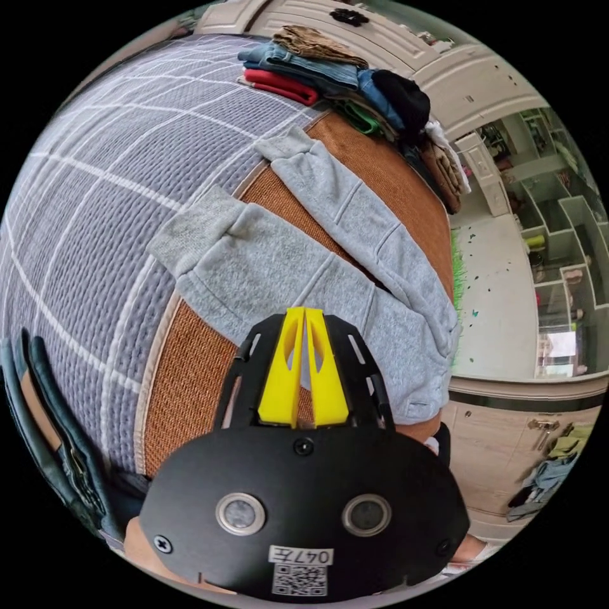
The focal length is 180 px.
- distance from camera to point 441,257: 733 millimeters
- point 275,295 → point 443,309 length: 653 millimeters
- less depth (point 435,272 vs point 275,295): point 275,295
- sensor-to-point 398,225 distance: 493 millimeters
- point 151,344 distance from viewpoint: 212 millimeters
- far object point 174,377 vs point 443,309: point 443,309
- 3D dist point 441,257 to point 174,377: 1099 millimeters
